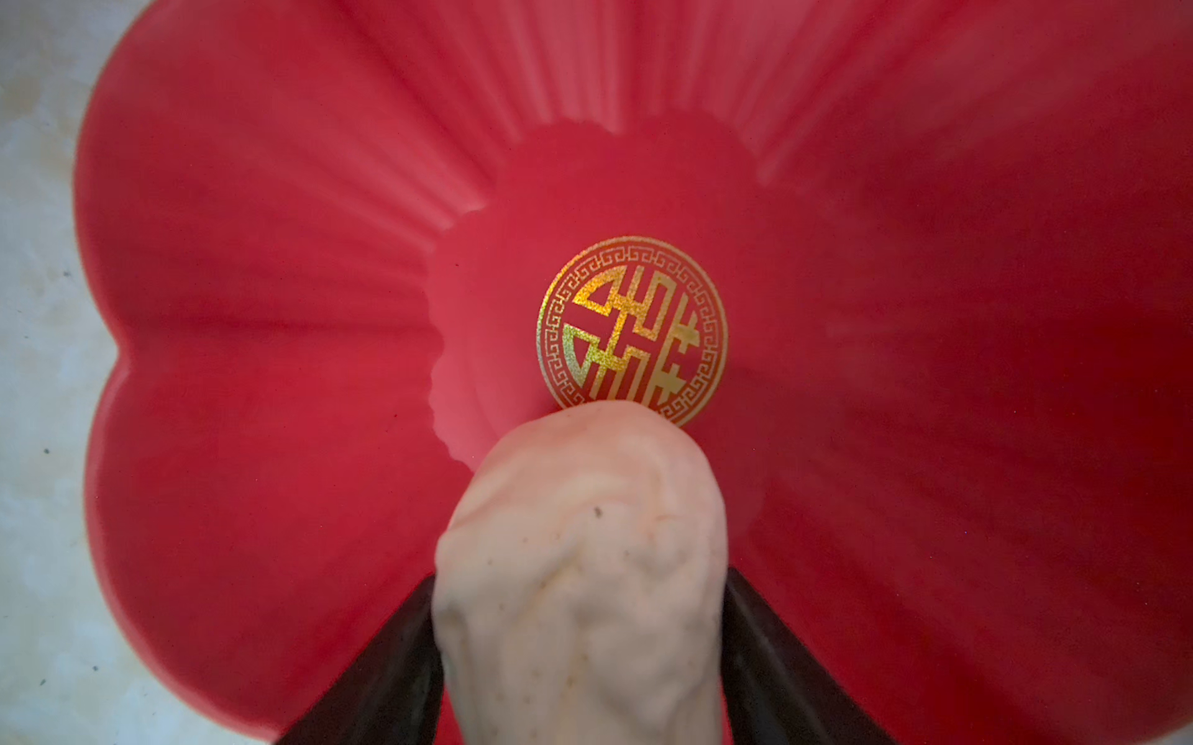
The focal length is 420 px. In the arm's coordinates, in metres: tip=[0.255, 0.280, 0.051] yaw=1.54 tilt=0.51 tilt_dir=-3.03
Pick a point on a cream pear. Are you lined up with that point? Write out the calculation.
Cream pear: at (581, 515)
Where the gripper would land: (584, 597)
Gap right in the image ≈ 0.000 m
Gap up in the image ≈ 0.023 m
Image right, in the arm's axes = (cos(yaw), sin(yaw)) = (cos(1.54), sin(1.54)) = (0.031, 1.000)
Image up, in the arm's axes = (-sin(yaw), cos(yaw)) = (-1.000, 0.031)
Move = gap right × image right + gap up × image up = 0.000 × (0.031, 1.000) + 0.023 × (-1.000, 0.031) = (-0.023, 0.001) m
New position = tip + move = (0.255, 0.280) + (-0.023, 0.001) = (0.232, 0.281) m
Distance to move = √((-0.023)² + 0.001²) = 0.023 m
Lined up (within 0.02 m)? 0.023 ≥ 0.02, so no
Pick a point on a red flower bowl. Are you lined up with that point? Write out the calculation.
Red flower bowl: at (258, 257)
Where the gripper would land: (584, 597)
Gap right in the image ≈ -0.087 m
Gap up in the image ≈ 0.075 m
Image right, in the arm's axes = (cos(yaw), sin(yaw)) = (cos(1.54), sin(1.54)) = (0.031, 1.000)
Image up, in the arm's axes = (-sin(yaw), cos(yaw)) = (-1.000, 0.031)
Move = gap right × image right + gap up × image up = -0.087 × (0.031, 1.000) + 0.075 × (-1.000, 0.031) = (-0.078, -0.085) m
New position = tip + move = (0.255, 0.280) + (-0.078, -0.085) = (0.177, 0.195) m
Distance to move = √((-0.078)² + (-0.085)²) = 0.115 m
Lined up (within 0.02 m)? 0.115 ≥ 0.02, so no
